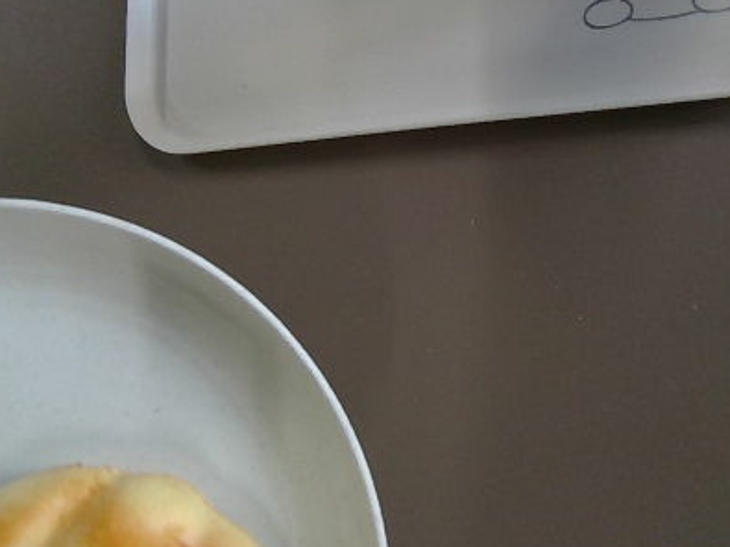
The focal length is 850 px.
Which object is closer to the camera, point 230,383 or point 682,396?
point 230,383

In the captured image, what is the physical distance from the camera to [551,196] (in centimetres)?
33.8

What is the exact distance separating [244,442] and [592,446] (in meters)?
0.16

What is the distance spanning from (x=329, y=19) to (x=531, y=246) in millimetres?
138

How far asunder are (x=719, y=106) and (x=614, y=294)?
0.268 feet

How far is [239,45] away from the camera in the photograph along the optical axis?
1.299 ft

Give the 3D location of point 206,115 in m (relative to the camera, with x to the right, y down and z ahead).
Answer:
(-0.075, -0.075, 0.401)

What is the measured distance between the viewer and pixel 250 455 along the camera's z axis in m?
0.22

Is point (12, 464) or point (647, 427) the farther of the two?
point (647, 427)

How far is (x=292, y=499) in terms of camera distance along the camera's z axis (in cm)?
21.4

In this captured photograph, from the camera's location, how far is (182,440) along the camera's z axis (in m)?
0.22

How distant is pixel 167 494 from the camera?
0.702ft

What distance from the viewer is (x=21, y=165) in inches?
17.56

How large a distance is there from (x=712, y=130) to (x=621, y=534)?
15.5 cm

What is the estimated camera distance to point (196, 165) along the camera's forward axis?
0.40 meters

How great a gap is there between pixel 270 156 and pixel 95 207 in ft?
0.33

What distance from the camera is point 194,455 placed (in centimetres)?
22.2

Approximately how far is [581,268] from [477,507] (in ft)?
0.34

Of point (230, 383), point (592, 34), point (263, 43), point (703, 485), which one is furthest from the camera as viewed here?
point (263, 43)

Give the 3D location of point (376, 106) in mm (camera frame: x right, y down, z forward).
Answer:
(5, -73, 367)

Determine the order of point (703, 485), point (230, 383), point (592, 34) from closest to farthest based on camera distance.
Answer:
point (230, 383), point (703, 485), point (592, 34)

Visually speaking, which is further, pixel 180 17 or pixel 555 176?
pixel 180 17

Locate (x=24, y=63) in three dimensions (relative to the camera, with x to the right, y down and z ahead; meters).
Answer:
(-0.179, -0.110, 0.450)
